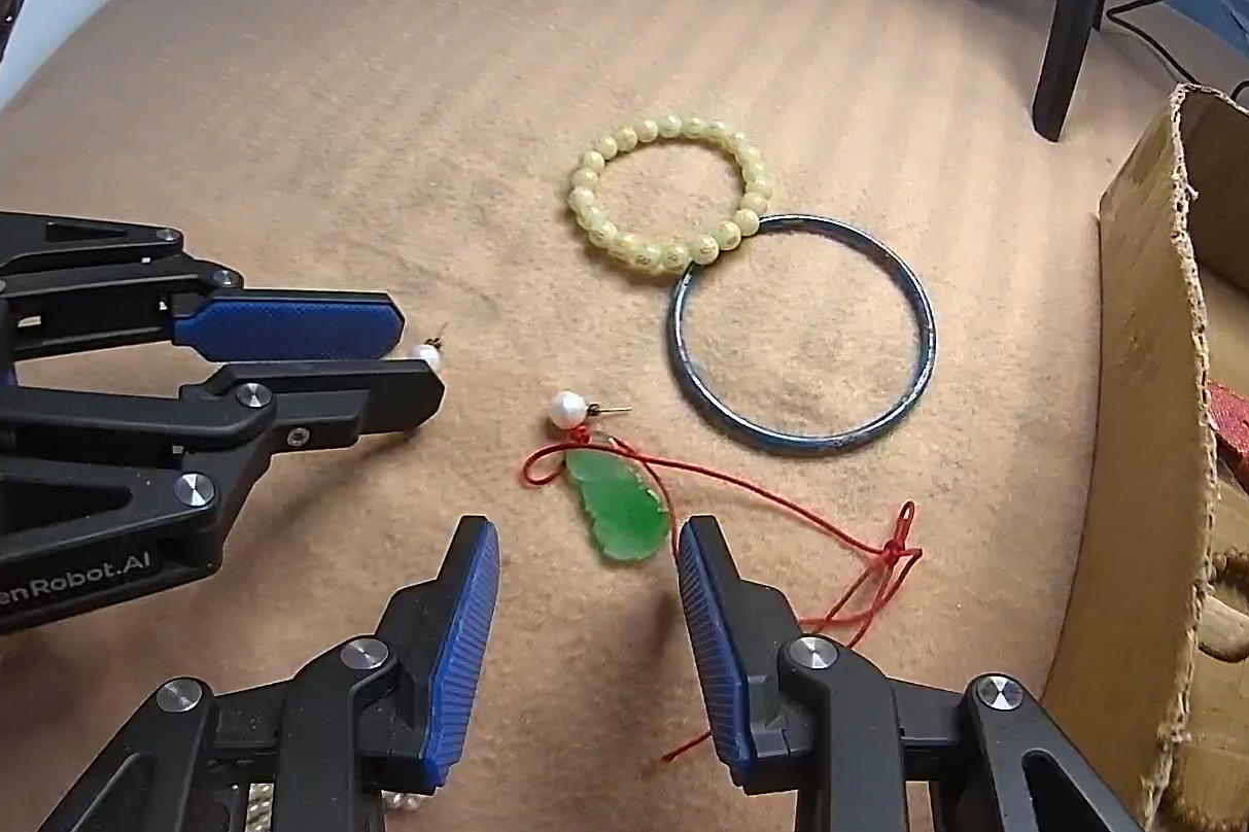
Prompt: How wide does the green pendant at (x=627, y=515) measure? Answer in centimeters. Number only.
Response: 1.5

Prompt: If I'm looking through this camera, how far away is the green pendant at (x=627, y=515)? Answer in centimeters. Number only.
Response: 14.0

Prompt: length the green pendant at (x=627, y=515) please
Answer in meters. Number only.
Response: 0.027

